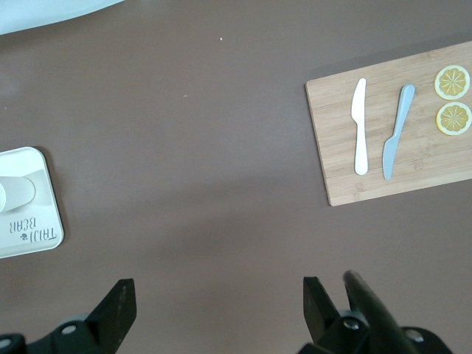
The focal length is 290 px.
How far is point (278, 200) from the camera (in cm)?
56.0
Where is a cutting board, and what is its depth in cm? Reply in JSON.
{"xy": [431, 158], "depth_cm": 52.0}
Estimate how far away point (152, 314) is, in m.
0.60
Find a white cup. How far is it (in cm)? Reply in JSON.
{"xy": [17, 189], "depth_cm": 57.4}
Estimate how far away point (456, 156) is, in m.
0.52
